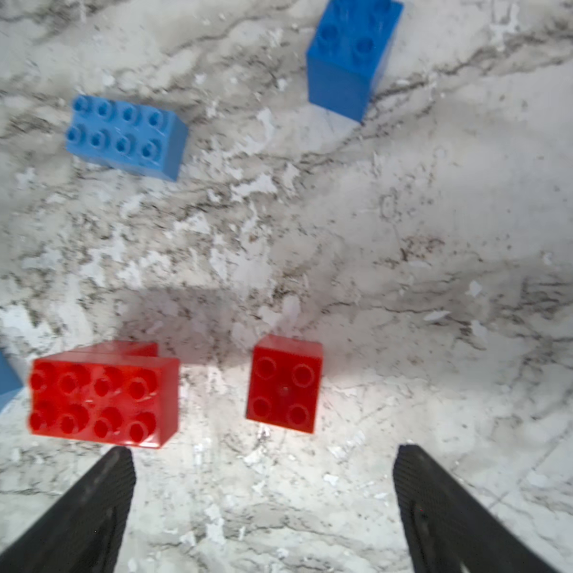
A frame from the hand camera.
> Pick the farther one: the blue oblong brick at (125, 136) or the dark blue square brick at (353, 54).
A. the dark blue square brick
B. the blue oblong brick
B
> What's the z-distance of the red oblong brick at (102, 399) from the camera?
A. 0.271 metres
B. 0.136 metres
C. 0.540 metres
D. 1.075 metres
B
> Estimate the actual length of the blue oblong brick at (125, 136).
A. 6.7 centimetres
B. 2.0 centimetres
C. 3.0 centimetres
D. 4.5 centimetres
A
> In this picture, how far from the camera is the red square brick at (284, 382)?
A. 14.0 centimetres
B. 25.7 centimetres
A
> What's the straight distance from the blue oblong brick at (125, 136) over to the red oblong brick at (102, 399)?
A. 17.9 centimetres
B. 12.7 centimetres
B
